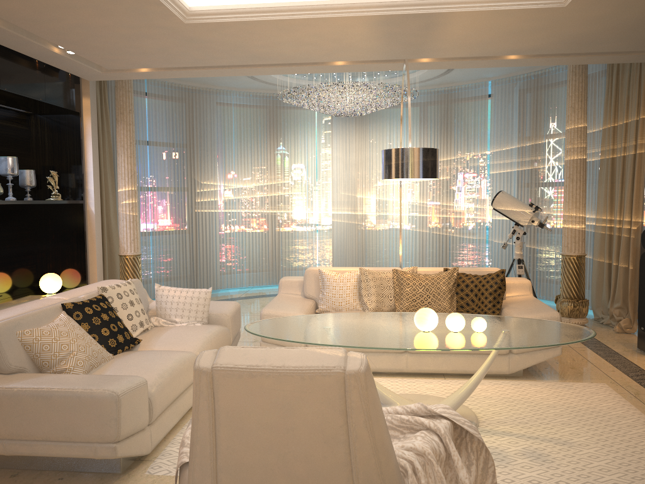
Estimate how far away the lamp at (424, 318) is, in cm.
337.1
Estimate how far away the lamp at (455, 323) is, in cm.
335.4
